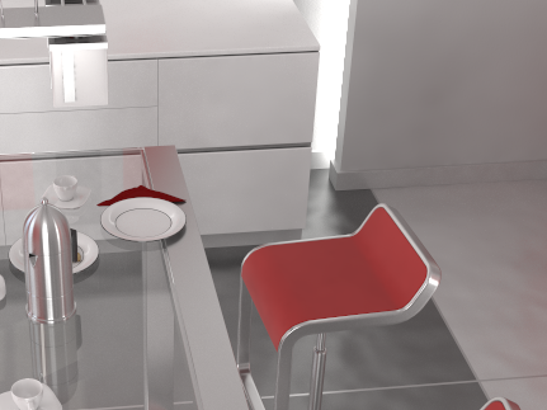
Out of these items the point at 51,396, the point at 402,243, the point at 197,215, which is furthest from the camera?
the point at 197,215

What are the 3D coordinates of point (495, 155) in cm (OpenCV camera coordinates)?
(99, -22, 517)

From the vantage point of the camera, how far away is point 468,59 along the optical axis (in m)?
4.89

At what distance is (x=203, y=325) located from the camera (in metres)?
2.45

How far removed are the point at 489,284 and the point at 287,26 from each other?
1.28 meters

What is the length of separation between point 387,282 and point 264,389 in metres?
0.91

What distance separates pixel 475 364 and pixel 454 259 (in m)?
0.69

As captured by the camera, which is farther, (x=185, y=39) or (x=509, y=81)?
(x=509, y=81)

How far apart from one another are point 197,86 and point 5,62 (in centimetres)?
70

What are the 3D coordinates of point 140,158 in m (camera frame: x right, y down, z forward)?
(-0.37, -0.13, 3.11)

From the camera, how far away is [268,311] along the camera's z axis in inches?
120

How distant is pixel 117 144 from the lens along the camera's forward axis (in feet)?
13.9

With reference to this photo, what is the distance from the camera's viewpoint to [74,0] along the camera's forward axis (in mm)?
2175

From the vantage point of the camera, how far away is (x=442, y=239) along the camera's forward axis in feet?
15.6

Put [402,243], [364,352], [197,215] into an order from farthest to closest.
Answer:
[197,215] → [364,352] → [402,243]

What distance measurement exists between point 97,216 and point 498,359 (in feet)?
5.98

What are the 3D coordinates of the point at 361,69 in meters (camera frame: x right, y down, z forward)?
(0.36, -0.57, 4.81)

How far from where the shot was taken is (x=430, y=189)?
16.8 ft

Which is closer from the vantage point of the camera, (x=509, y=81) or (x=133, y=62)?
(x=133, y=62)

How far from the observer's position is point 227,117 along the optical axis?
14.0ft

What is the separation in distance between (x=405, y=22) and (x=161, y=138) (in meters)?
1.19

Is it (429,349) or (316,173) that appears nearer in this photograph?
(429,349)

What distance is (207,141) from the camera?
430 centimetres
